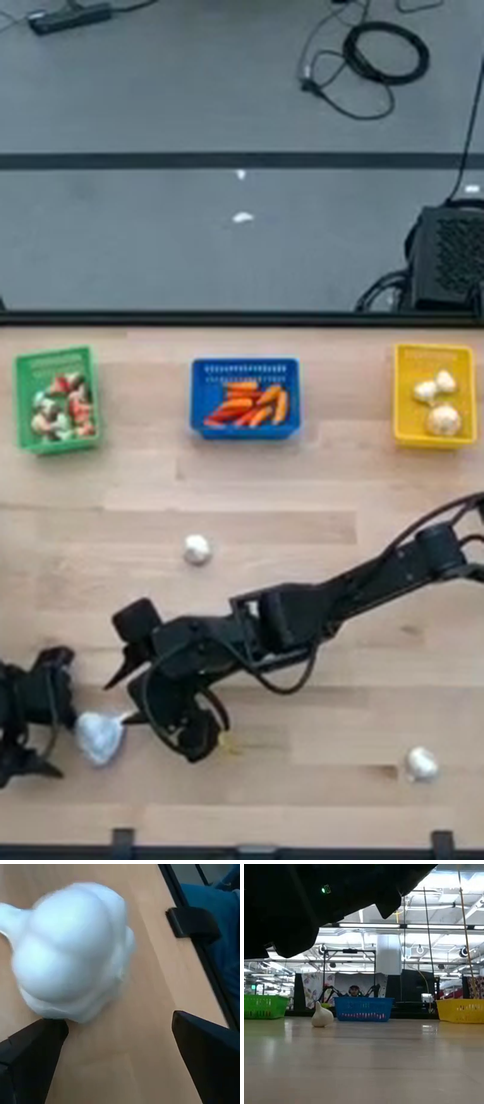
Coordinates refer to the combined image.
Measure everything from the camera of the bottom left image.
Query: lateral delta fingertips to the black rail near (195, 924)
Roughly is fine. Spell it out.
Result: seven centimetres to the right
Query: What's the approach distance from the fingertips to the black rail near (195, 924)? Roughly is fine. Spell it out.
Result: eight centimetres
